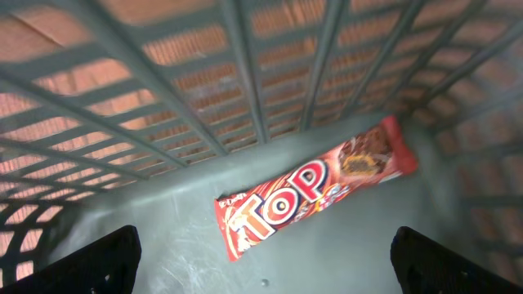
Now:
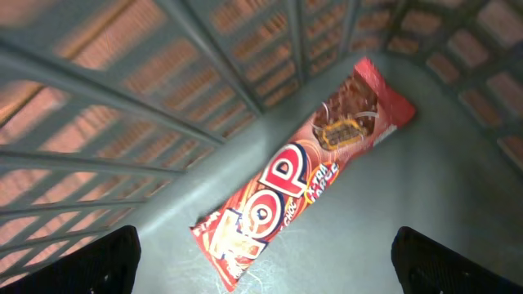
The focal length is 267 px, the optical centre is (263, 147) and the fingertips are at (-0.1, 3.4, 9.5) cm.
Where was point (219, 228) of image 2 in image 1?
[243, 206]
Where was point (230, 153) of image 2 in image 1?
[265, 152]
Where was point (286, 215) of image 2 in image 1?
[298, 213]
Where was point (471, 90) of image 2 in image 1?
[462, 166]
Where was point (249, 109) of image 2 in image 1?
[300, 122]
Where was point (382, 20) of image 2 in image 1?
[417, 94]
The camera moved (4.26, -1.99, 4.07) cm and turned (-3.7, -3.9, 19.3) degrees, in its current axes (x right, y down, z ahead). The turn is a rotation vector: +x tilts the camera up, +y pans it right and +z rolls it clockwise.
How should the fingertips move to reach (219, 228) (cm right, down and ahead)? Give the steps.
Same point in image 1: (243, 206)
Lens distortion: small
Without the rotation = (243, 206) rotated by (3.7, 3.9, -19.3) degrees = (279, 189)
Disparity in x = 279 - 219 = 60 px
Pixels from centre = 279 - 263 = 16 px
Depth = (focal length × move right - pixels from centre × move ahead) / disparity = (267 × 4.26 - 16 × 4.07) / 60 = (1137.42 - 65.12) / 60 = 1072.3 / 60 = 17.9 cm
Right of the camera = (x - centre x) × depth / focal length = (219 - 263) × 17.9 / 267 = -2.9 cm
Down from the camera = (y - centre y) × depth / focal length = (228 - 147) × 17.9 / 267 = 5.4 cm
Offset = (right, down, depth) - fingertips = (-2.9, 5.4, 17.9) - (-0.1, 3.4, 9.5) = (-2.8, 2.0, 8.4) cm
Between the fingers? no
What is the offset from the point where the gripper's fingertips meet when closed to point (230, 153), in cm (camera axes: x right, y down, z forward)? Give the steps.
Same point in image 1: (265, 152)
Lens distortion: small
Without the rotation = (265, 152) rotated by (3.7, 3.9, -19.3) degrees = (282, 131)
Disparity in x = 282 - 230 = 52 px
Pixels from centre = 282 - 263 = 19 px
Depth = (focal length × move right - pixels from centre × move ahead) / disparity = (267 × 4.26 - 19 × 4.07) / 52 = (1137.42 - 77.33) / 52 = 1060.09 / 52 = 20.4 cm
Right of the camera = (x - centre x) × depth / focal length = (230 - 263) × 20.4 / 267 = -2.5 cm
Down from the camera = (y - centre y) × depth / focal length = (153 - 147) × 20.4 / 267 = 0.5 cm
Offset = (right, down, depth) - fingertips = (-2.5, 0.5, 20.4) - (-0.1, 3.4, 9.5) = (-2.4, -2.9, 10.9) cm
Between the fingers? no
